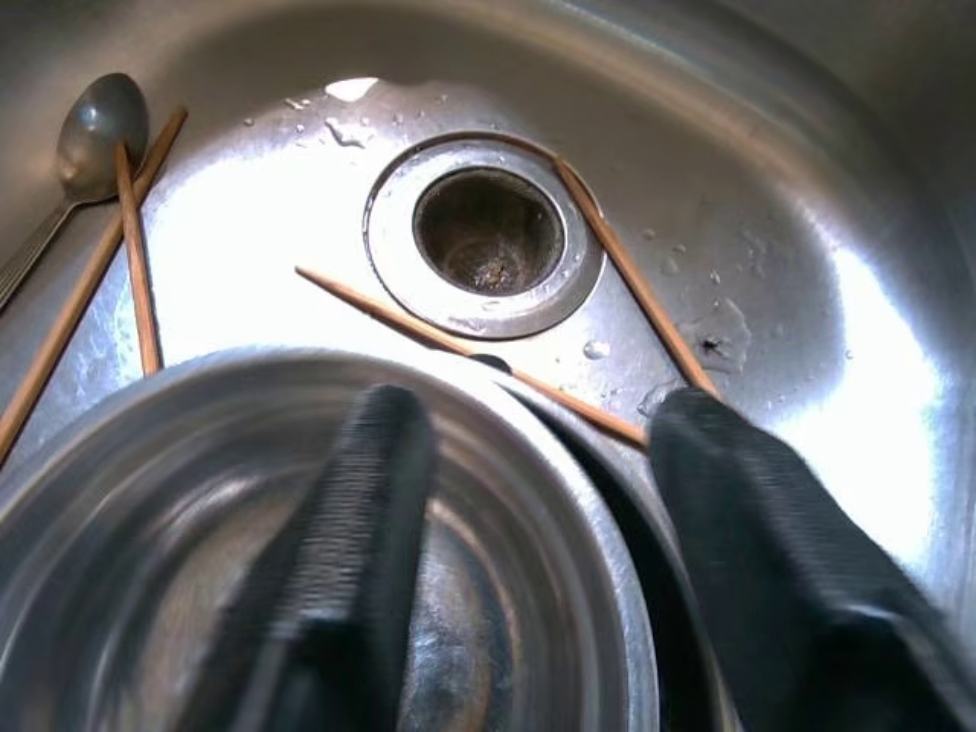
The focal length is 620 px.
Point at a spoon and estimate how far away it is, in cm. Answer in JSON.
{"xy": [107, 115], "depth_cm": 25.2}
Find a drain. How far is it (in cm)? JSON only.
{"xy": [479, 243], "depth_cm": 27.9}
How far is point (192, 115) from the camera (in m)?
0.266
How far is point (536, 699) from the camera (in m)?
0.142
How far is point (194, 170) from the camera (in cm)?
25.9
